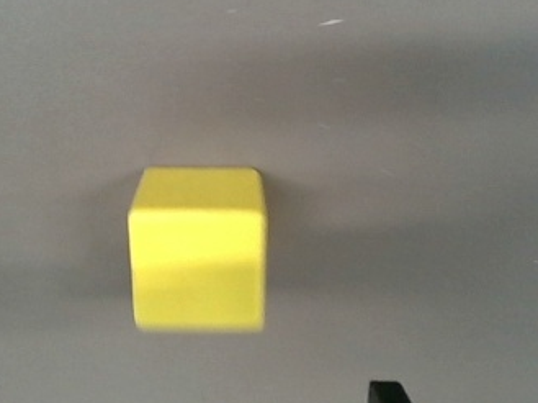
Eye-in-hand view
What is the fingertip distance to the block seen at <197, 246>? Looks like 7.0 cm.
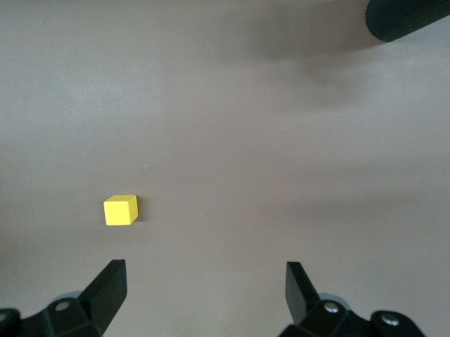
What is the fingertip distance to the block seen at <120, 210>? Looks like 41.3 cm.
